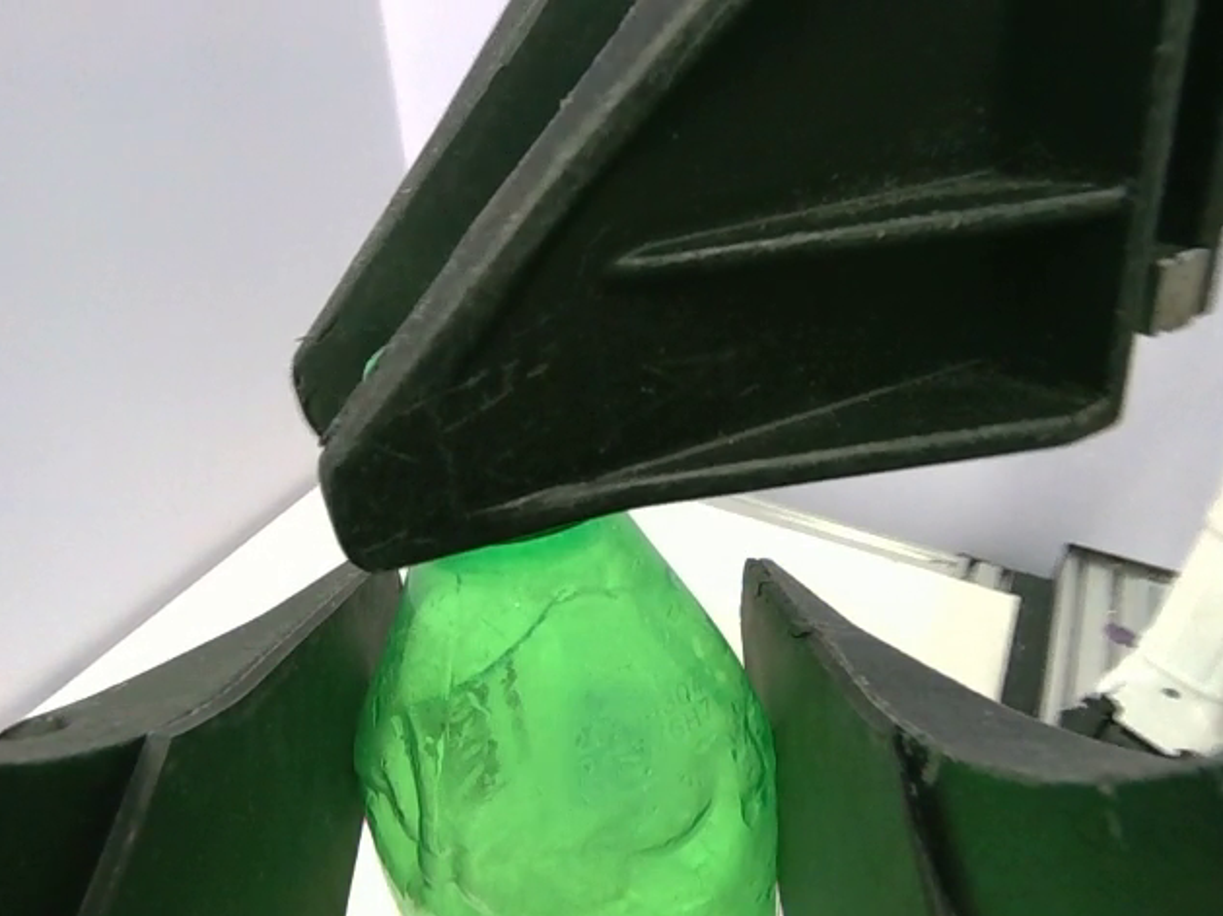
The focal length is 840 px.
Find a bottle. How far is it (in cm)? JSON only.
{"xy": [568, 761], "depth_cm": 9.8}
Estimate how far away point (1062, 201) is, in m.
0.073
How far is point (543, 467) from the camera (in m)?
0.080
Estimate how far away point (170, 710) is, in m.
0.080
